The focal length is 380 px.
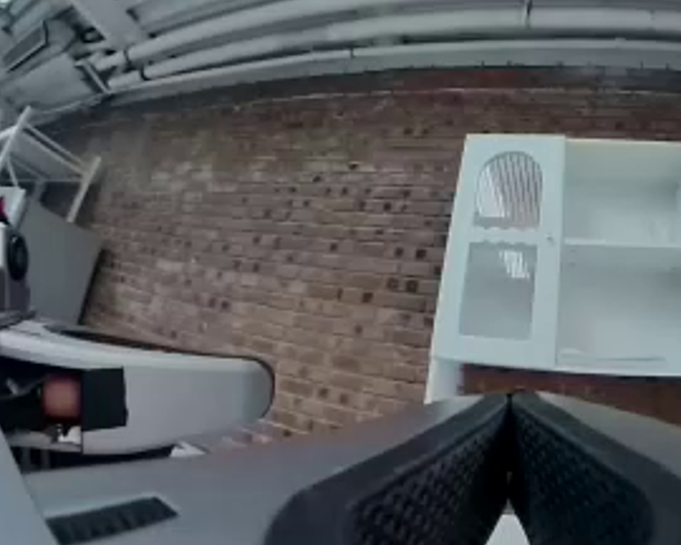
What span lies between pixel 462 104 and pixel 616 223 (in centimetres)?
85.5

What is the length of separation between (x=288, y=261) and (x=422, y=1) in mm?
1165

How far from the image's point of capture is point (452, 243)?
0.976 m

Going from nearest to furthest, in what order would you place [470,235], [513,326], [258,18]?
[513,326], [470,235], [258,18]

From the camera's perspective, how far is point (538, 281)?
0.834 m

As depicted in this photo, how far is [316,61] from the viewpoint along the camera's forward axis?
5.987 ft

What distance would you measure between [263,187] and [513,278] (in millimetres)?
1304

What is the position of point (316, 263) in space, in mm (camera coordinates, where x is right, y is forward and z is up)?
(-93, 1570, 34)

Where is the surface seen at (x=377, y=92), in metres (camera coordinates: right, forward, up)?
(0.128, 1.717, 0.846)

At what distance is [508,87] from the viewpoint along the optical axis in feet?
4.565

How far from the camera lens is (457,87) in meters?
1.511

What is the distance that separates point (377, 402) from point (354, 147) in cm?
103.8

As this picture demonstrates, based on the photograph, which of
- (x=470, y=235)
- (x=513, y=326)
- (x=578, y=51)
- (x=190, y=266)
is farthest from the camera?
(x=190, y=266)

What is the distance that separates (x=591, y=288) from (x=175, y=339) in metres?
1.719

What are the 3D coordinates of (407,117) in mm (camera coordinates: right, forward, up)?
(258, 1582, 673)

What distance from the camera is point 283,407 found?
4.831 feet

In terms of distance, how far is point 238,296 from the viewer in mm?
1716

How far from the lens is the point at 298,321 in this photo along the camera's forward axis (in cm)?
153.7

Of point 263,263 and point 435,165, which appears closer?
point 435,165

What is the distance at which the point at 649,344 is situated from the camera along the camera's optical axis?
0.852 metres

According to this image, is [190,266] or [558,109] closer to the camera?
[558,109]

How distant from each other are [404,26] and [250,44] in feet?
2.813

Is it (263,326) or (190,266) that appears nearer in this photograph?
(263,326)
